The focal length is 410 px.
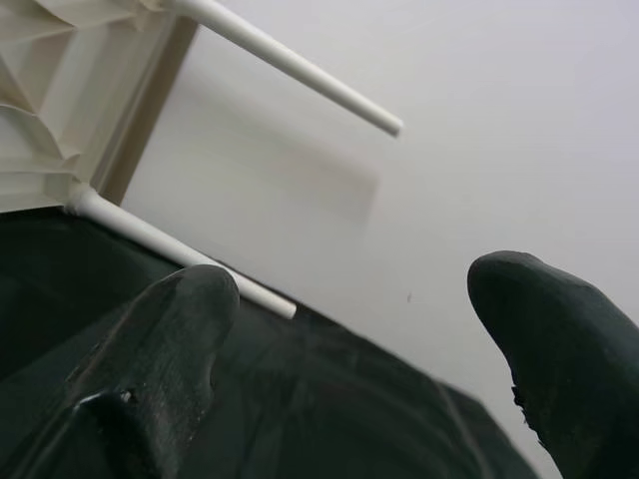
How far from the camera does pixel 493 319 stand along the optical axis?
92 mm

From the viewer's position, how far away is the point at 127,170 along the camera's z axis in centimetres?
67.1

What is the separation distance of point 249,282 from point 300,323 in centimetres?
10.0

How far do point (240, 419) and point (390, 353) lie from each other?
42.8 centimetres

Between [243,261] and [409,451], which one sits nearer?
[409,451]

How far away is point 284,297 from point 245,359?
10.75 inches

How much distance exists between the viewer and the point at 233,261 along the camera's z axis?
2.253ft

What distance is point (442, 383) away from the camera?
2.282 ft

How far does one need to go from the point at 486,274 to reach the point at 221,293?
2.37 inches

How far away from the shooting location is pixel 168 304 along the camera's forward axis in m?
0.07

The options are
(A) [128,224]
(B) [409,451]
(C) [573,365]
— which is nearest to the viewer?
(C) [573,365]

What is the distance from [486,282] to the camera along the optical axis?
0.09 m

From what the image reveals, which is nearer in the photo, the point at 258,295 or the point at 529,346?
the point at 529,346

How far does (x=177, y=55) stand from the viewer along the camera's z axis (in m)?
0.62

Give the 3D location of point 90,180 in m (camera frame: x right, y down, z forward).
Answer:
(-0.330, -0.076, 0.588)

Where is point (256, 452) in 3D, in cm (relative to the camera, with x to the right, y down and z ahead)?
(-4.4, 16.4, 29.6)

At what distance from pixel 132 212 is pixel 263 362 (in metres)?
0.40

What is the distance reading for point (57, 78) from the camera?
0.42 metres

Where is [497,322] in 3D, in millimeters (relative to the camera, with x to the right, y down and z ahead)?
(41, 20, 90)

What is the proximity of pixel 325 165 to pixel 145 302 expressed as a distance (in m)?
0.61

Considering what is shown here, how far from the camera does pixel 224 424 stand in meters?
0.31

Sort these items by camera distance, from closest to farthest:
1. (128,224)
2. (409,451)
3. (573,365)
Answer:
(573,365)
(409,451)
(128,224)

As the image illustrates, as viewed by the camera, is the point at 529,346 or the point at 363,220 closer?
the point at 529,346
